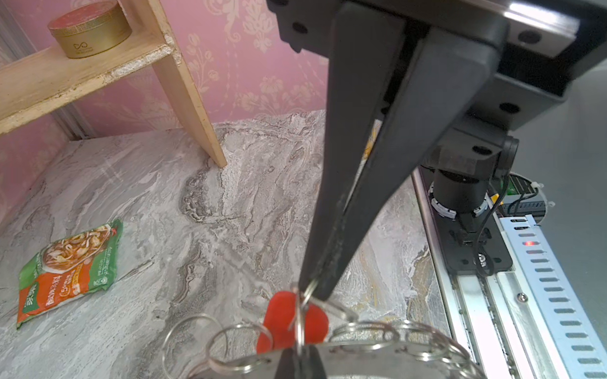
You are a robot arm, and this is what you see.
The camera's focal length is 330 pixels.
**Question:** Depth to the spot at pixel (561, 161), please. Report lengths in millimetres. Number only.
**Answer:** 464

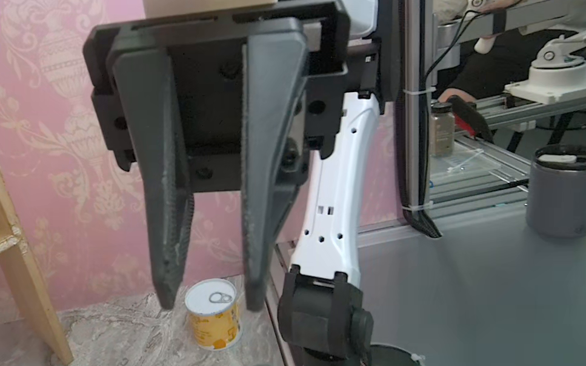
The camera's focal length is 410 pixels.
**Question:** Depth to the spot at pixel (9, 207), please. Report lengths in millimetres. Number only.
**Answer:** 442

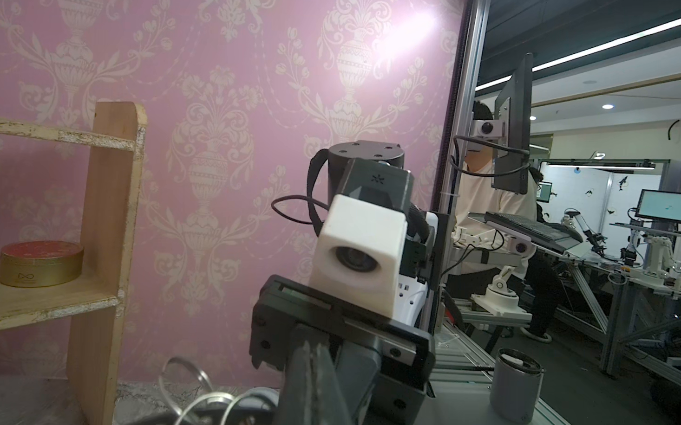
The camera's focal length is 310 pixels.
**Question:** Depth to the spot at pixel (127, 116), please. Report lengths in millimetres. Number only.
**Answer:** 428

